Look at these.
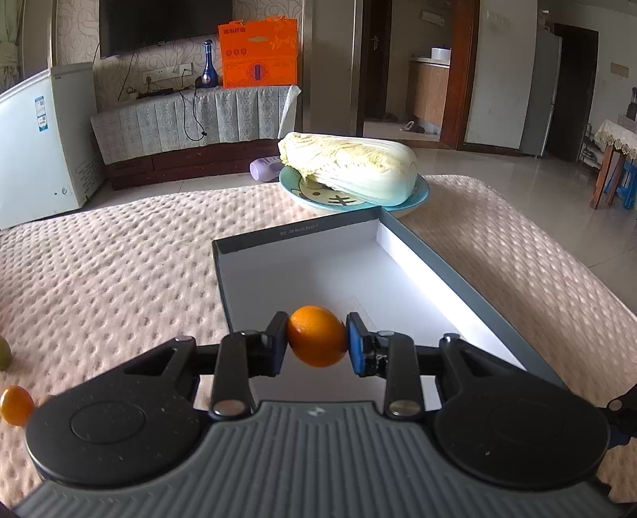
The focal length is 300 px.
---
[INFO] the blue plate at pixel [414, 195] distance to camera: 36.9 centimetres
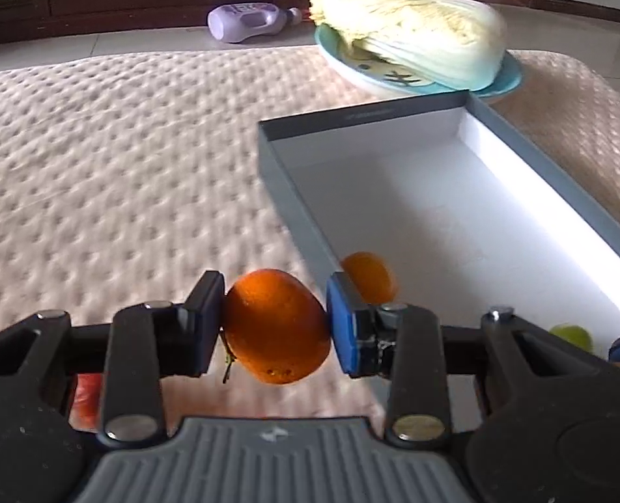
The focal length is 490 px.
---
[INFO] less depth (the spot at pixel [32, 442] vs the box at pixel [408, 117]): the spot at pixel [32, 442]
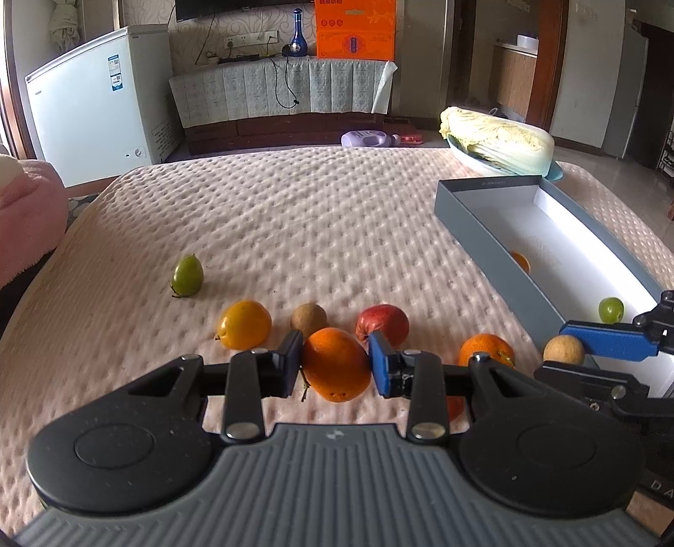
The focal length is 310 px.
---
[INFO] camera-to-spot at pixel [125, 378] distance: 18.3 centimetres
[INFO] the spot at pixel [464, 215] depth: 27.9 centimetres
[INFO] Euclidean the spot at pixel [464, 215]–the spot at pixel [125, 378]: 32.1 centimetres
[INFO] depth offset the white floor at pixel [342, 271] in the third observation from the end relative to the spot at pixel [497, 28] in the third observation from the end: -135.9 centimetres
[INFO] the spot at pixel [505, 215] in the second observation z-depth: 31.4 centimetres
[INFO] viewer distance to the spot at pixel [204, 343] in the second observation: 11.1 centimetres
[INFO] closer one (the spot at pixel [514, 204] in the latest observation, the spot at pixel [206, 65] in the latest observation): the spot at pixel [514, 204] in the latest observation
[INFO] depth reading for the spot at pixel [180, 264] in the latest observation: 24.0 centimetres
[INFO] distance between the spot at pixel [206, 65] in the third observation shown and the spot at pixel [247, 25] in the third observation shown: 37.7 centimetres
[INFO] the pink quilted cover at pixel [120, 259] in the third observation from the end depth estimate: 28.9 centimetres
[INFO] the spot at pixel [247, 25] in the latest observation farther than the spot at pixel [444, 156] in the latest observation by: 103.5 centimetres
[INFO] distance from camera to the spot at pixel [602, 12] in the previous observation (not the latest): 233.2 centimetres
